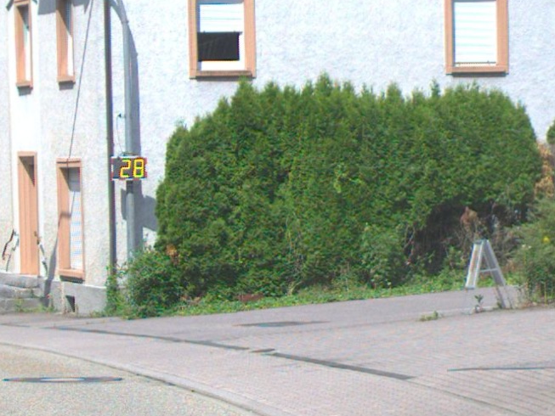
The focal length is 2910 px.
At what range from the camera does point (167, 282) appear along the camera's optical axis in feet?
160

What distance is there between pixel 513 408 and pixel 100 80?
107ft

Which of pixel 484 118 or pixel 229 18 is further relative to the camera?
pixel 229 18

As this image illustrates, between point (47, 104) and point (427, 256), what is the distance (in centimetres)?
1218

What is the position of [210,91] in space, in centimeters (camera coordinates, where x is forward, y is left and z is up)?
(5318, 122, 212)

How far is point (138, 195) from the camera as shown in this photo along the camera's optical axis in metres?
52.8

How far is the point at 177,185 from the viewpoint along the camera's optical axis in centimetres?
5302

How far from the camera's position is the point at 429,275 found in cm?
4945

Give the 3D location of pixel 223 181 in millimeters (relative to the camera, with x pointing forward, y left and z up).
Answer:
(48278, 889, 443)

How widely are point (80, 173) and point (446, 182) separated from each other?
9364mm

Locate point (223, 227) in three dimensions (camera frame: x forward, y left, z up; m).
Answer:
(48.22, 0.88, -0.33)

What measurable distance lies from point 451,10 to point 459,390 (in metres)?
30.8

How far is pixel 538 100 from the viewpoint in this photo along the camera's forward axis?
50.3m

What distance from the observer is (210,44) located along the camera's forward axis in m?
53.1

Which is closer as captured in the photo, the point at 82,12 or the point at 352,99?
the point at 352,99

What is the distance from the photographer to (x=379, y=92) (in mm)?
49521

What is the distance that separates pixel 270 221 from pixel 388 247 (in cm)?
207

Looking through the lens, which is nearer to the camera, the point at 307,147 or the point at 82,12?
the point at 307,147

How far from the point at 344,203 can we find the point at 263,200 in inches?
53.7

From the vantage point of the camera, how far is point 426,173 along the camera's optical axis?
4918cm

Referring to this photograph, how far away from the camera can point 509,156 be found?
163 feet
